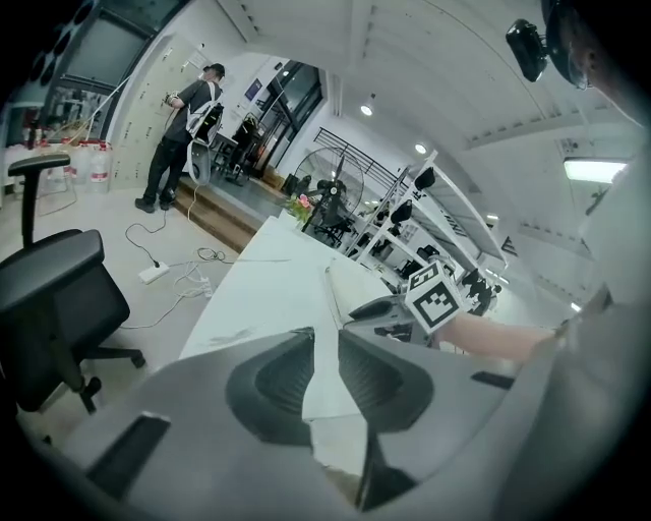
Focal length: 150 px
pixel (306, 200) distance from the table near (264, 285) (cm) = 45.0
pixel (351, 122) distance from pixel (228, 128) (cm) = 582.7
pixel (450, 197) distance from pixel (218, 319) (cm) = 223.0
pixel (316, 304) distance from pixel (316, 220) (cm) = 138.3
distance camera to the table near (264, 285) (cm) = 27.8
pixel (316, 304) depth value (cm) = 32.3
pixel (306, 200) distance to camera (cm) = 62.0
